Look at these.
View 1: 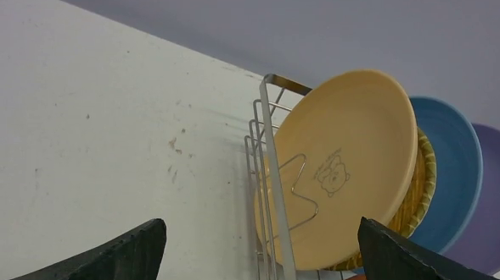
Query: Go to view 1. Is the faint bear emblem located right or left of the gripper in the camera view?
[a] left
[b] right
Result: [b]
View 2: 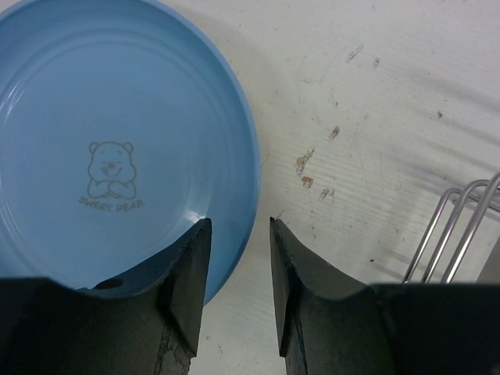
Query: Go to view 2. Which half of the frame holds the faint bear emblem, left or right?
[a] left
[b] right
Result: [a]
